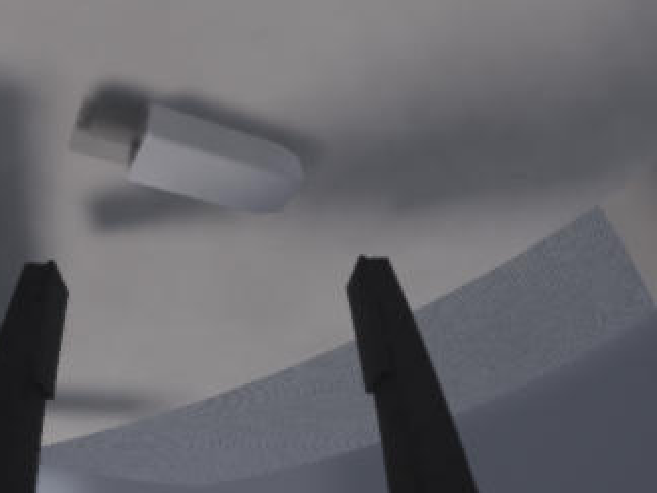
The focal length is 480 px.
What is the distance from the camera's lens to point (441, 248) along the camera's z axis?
183 mm

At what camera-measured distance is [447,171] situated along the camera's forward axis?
14.6cm

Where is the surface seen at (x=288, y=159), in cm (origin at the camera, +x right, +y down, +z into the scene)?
(-1.0, -2.2, 11.9)

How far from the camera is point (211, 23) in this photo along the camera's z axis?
0.291 ft

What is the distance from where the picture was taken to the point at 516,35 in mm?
109

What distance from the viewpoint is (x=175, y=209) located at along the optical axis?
0.133m

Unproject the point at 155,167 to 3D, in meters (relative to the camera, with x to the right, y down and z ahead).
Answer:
(-0.039, -0.017, 0.102)

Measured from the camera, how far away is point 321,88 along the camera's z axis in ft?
0.359

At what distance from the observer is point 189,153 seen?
0.331ft

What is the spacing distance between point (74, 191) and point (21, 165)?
0.017 metres

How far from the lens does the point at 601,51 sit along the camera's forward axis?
120 millimetres

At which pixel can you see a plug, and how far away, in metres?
[189,155], 0.101 metres
